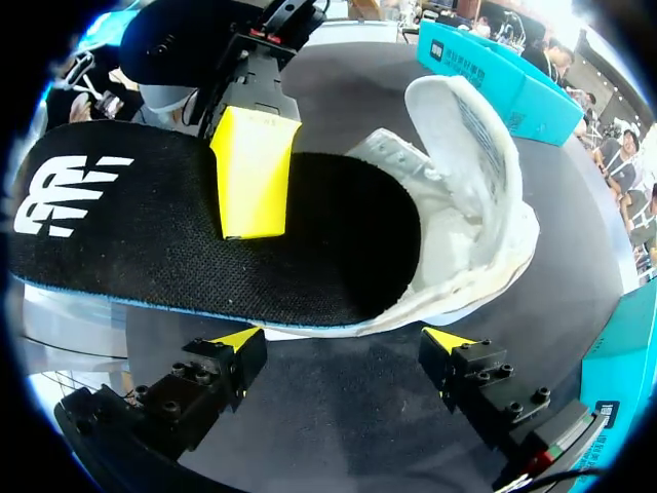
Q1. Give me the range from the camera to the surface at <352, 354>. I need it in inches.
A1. Approximately 6.7 inches

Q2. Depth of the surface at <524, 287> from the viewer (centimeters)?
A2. Approximately 18.1 centimeters

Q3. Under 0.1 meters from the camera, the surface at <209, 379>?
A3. Yes

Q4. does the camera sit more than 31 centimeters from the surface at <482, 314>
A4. No

